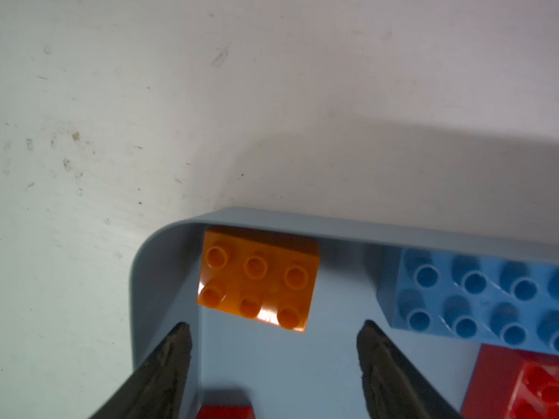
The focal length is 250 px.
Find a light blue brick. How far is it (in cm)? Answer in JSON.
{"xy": [488, 297], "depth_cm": 9.2}
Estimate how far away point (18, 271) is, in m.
0.144
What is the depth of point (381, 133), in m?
0.104
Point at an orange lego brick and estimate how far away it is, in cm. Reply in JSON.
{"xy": [258, 282], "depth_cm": 10.2}
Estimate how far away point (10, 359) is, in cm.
15.9
